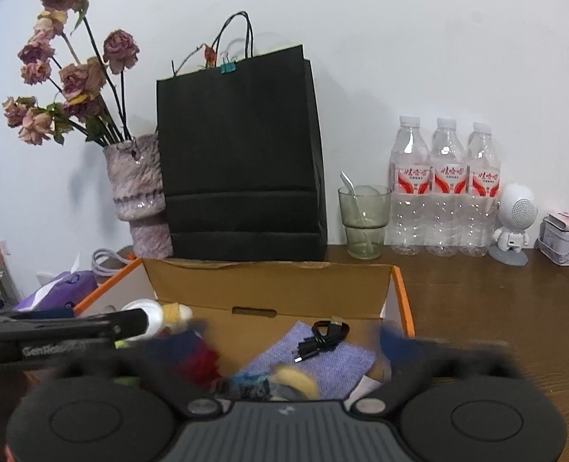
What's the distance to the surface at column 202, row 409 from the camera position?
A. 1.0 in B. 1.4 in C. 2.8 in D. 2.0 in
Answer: D
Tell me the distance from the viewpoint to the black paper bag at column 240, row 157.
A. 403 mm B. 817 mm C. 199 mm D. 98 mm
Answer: A
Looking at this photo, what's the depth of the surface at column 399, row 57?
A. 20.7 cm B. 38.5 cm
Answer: B
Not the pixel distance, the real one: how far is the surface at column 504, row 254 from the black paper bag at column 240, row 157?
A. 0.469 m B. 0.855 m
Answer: A
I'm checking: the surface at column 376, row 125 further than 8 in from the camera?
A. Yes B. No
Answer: A
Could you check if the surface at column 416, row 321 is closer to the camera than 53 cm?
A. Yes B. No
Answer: A
